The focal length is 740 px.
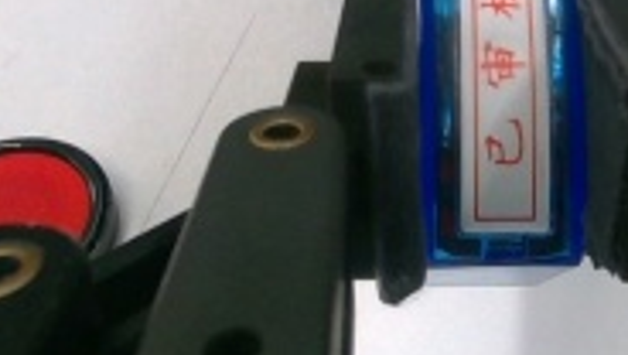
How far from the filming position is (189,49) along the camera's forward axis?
0.33 meters

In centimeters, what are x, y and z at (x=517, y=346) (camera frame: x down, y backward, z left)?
(5.7, -25.0, -6.9)

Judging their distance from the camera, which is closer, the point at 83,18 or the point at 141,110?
the point at 141,110

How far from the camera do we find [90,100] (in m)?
0.32

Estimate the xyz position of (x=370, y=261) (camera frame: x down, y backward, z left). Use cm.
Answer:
(1.0, -9.4, -0.7)

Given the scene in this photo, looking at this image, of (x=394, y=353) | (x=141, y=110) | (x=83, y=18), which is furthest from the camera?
(x=83, y=18)

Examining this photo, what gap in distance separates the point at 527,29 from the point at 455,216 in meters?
0.03

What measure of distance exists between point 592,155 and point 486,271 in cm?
2.3

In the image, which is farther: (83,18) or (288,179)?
(83,18)

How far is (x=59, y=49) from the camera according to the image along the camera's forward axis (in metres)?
0.33

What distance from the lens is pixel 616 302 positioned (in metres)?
0.26

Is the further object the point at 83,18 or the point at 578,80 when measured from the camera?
the point at 83,18

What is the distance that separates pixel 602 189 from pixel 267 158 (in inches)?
1.71

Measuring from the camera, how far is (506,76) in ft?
0.32

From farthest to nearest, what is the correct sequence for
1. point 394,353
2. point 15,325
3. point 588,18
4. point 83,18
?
point 83,18 → point 394,353 → point 588,18 → point 15,325

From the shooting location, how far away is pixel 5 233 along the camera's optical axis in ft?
0.24

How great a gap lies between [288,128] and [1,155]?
23.1cm

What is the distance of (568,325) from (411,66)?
0.632ft

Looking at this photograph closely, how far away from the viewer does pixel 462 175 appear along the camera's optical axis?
10.0cm

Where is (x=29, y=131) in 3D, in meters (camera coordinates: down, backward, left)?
(-0.019, -0.308, 0.108)

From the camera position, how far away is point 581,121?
0.10 metres

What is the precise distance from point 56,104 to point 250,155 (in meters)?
0.26

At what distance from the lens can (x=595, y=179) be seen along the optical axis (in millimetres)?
94
